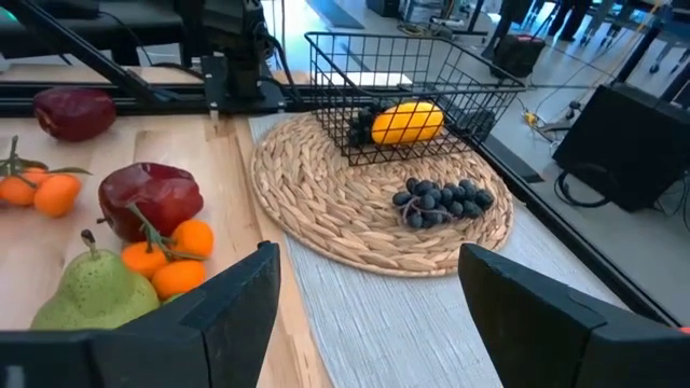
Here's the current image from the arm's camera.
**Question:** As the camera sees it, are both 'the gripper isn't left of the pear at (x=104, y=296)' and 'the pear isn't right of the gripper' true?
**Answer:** Yes.

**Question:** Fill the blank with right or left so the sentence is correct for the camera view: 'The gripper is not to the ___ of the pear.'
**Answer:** Left.

